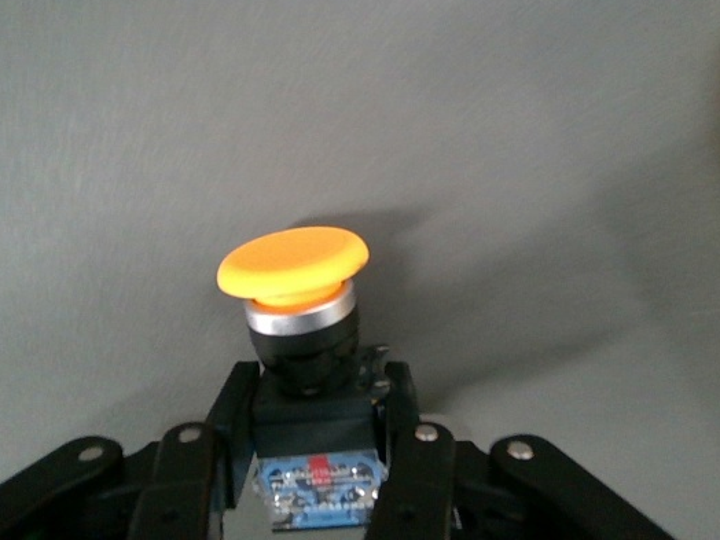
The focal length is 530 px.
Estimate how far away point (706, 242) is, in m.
0.159
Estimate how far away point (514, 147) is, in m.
0.155
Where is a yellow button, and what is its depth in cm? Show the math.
Location: (293, 268)
Edge pixels: (217, 280), (366, 257)
Apparent span = √((366 − 217)² + (280 − 257)²) = 151 px
Real span ≈ 3.8 cm
Distance from the camera = focal length × real span ÷ apparent span = 530 × 3.8 ÷ 151 = 13.3 cm
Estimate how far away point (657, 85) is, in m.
0.150
